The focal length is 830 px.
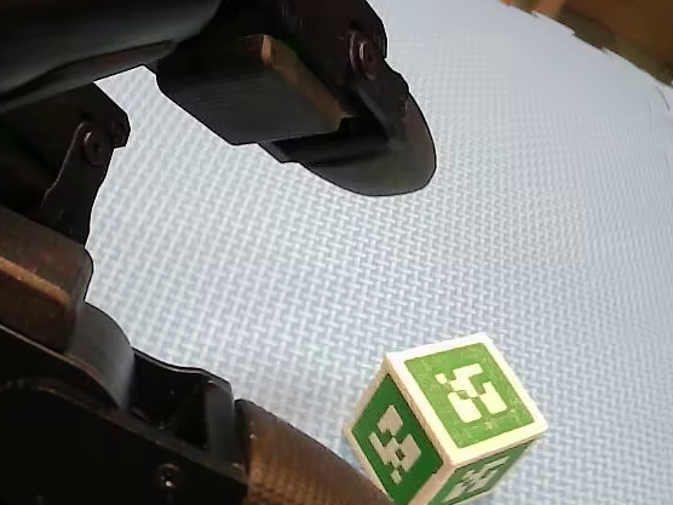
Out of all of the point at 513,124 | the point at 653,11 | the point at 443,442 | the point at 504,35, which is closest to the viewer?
the point at 443,442

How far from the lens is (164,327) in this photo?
0.217 metres

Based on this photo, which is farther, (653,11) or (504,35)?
(653,11)

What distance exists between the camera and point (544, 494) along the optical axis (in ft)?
0.724

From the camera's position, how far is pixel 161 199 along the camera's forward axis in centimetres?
25.2

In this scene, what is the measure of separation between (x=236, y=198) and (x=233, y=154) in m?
0.023

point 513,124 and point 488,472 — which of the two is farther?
point 513,124

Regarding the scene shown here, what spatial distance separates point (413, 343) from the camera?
24.7cm

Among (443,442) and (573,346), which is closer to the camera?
(443,442)

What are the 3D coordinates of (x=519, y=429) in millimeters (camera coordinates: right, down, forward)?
(44, 42, 190)

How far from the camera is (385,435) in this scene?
0.197 metres

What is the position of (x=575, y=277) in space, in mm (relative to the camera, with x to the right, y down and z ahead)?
(91, 9, 300)

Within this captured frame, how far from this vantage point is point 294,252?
256 mm

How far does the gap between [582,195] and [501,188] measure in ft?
0.156

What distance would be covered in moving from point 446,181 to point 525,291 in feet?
0.185

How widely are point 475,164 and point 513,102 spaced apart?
0.237 feet

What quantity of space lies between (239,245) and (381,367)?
7.4 cm

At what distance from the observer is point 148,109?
0.280 meters

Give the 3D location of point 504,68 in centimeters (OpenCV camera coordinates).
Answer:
(8.7, -9.6, 41.0)

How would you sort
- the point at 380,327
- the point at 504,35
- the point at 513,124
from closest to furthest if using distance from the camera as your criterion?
the point at 380,327, the point at 513,124, the point at 504,35

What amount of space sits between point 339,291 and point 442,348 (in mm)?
58

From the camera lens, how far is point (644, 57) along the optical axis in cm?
219.6

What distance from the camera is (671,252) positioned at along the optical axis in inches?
13.48
